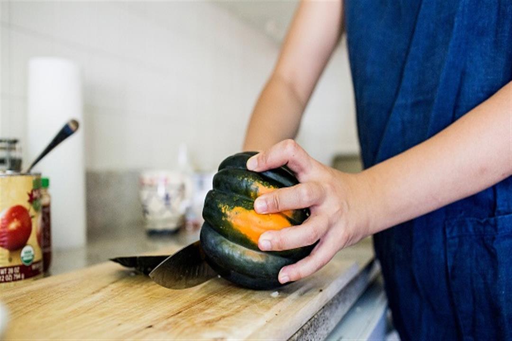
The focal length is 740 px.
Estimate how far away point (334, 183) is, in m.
0.712
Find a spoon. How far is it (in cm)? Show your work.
Position in the image: (57, 140)
Edge pixels: (25, 172), (77, 121)
Span in the image = sqrt((77 - 25)**2 + (172 - 121)**2) = 73 px
Real span ~ 8.4 cm
Distance = focal length * real span / span in the image = 740 * 8.4 / 73 = 85.2 cm
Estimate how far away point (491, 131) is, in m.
0.724
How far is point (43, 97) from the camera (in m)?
1.010
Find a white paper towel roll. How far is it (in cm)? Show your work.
Position in the image: (69, 154)
Edge pixels: (49, 57), (70, 246)
Span in the image = sqrt((70 - 49)**2 + (246 - 57)**2) = 190 px
Real span ~ 26.5 cm
Distance = focal length * real span / span in the image = 740 * 26.5 / 190 = 103.2 cm
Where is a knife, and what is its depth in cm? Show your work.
Position in the image: (184, 269)
Edge pixels: (151, 278), (205, 262)
Span in the image = sqrt((205 - 151)**2 + (278 - 262)**2) = 56 px
Real span ~ 5.8 cm
Distance = focal length * real span / span in the image = 740 * 5.8 / 56 = 76.6 cm
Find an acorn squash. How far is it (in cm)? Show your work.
Position in the image: (246, 224)
Edge pixels: (241, 153), (251, 288)
Span in the image = sqrt((251 - 241)**2 + (288 - 153)**2) = 135 px
Real span ~ 13.1 cm
Distance = focal length * real span / span in the image = 740 * 13.1 / 135 = 71.8 cm
